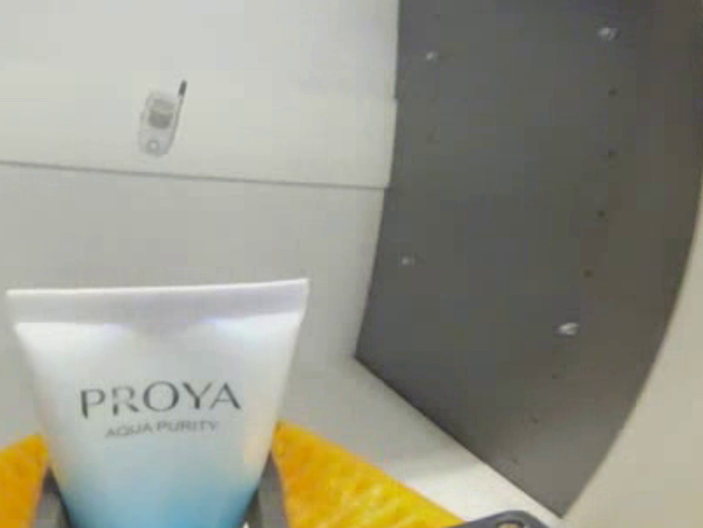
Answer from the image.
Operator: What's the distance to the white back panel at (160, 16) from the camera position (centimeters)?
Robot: Roughly 29.4 centimeters.
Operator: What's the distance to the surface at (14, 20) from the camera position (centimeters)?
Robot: Roughly 25.1 centimeters.
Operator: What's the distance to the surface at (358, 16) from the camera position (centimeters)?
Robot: Roughly 35.9 centimeters.
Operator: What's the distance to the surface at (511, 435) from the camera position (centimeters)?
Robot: Roughly 30.1 centimeters.
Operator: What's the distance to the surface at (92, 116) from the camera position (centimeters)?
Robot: Roughly 29.3 centimeters.
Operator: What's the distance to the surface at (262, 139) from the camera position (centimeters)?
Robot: Roughly 35.1 centimeters.
